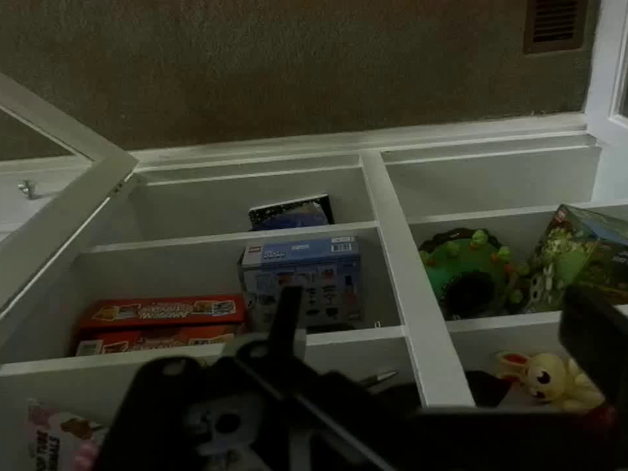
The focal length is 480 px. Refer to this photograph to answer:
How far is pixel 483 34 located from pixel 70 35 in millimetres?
893

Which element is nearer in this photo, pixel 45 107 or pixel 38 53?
pixel 45 107

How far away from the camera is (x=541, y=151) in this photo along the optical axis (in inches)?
40.33

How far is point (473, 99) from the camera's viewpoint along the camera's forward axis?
108.0 centimetres

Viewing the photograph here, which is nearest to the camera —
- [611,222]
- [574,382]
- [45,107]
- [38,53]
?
[574,382]

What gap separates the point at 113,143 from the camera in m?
1.194

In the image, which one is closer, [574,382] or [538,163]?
[574,382]

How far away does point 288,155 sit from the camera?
108.2cm

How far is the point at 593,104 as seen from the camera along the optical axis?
39.59 inches

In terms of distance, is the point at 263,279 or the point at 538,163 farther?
the point at 538,163

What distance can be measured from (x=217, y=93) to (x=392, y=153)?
0.432m

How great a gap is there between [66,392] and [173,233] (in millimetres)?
578

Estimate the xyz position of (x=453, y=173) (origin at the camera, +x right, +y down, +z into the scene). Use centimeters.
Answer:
(31.0, -13.7, 104.8)

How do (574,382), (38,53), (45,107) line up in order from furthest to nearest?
(38,53) > (45,107) > (574,382)

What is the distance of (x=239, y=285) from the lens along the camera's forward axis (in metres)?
0.826

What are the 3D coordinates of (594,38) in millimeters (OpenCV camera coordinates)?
(607, -428, 1005)

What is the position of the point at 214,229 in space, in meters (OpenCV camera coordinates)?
(-0.226, -0.014, 1.114)

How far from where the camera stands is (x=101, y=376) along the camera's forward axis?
1.840 ft

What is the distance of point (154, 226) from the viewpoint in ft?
3.635

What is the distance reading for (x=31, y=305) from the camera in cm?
66.2

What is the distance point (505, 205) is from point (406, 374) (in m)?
0.663

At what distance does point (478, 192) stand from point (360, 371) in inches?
25.72

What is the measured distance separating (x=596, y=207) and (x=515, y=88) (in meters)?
0.402
